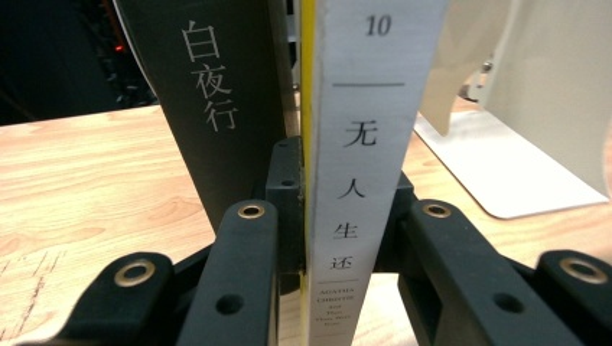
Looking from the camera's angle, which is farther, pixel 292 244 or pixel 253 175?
pixel 253 175

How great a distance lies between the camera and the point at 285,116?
0.10 meters

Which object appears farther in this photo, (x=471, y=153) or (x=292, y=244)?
(x=471, y=153)

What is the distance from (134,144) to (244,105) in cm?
23.9

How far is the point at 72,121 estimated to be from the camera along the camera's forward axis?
33.6cm

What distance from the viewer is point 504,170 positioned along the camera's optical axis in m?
0.24

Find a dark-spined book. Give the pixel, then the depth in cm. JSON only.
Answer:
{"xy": [217, 108], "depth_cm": 9.7}

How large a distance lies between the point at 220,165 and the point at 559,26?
0.26 metres

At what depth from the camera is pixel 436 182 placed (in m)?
0.23

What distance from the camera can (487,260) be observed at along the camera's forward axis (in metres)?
0.06

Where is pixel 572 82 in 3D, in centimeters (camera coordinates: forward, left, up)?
(22.1, -18.9, 6.4)

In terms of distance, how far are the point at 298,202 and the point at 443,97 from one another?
0.654 feet

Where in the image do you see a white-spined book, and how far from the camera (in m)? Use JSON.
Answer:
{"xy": [365, 144], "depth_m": 0.055}

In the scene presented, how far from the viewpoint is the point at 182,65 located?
0.09 m

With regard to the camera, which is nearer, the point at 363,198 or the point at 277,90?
the point at 363,198

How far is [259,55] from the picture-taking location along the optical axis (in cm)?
9.2

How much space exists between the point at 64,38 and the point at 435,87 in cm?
133.2

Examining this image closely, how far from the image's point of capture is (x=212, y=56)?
0.09 meters

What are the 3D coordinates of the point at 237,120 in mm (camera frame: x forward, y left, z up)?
(101, 22, 17)
